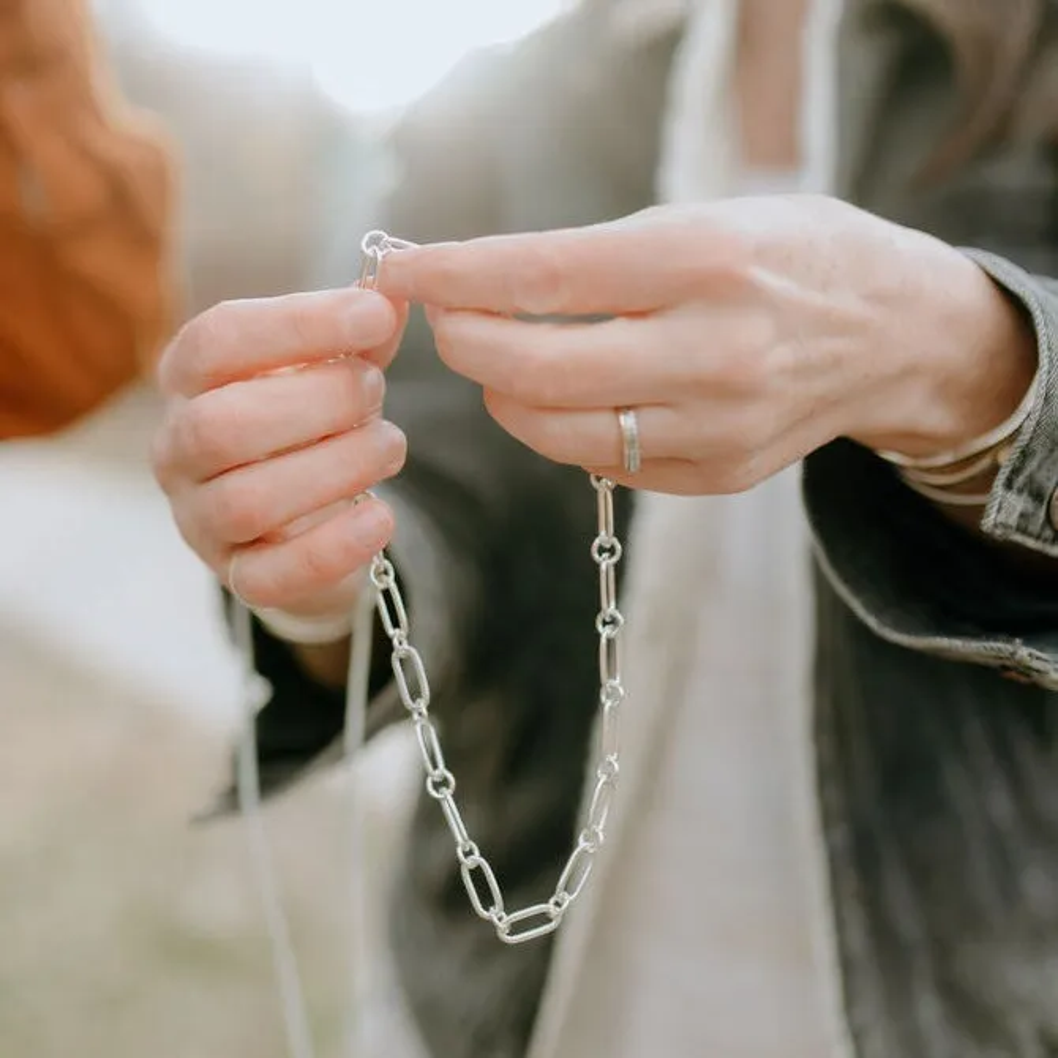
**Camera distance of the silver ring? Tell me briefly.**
349 millimeters, roughly.

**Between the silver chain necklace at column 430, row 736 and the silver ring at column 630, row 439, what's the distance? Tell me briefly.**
They're about 120 millimeters apart.

